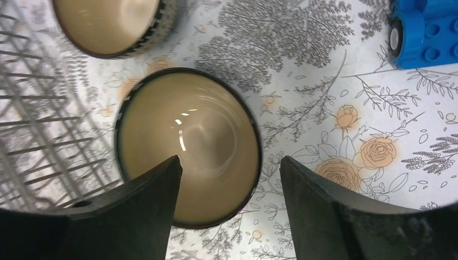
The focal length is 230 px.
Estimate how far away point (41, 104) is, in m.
0.300
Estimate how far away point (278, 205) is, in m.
0.228
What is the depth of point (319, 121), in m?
0.207
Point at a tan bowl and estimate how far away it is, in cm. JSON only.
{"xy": [185, 117], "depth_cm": 21.7}
